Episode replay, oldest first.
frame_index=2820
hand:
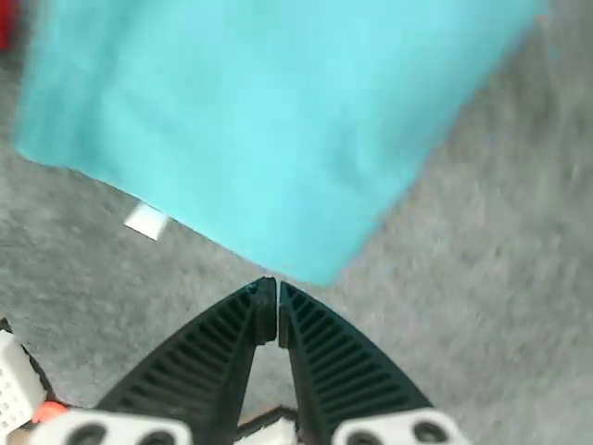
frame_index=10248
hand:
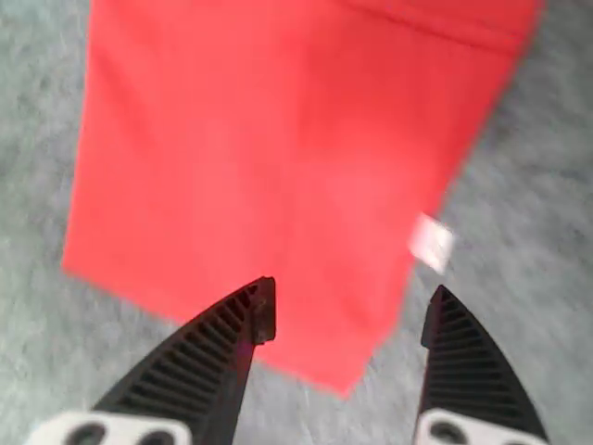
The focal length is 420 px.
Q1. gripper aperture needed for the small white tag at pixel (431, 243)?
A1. About 1.9 cm across.

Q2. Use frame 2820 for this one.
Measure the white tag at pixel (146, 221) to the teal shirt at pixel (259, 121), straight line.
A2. I'd say 7.8 cm.

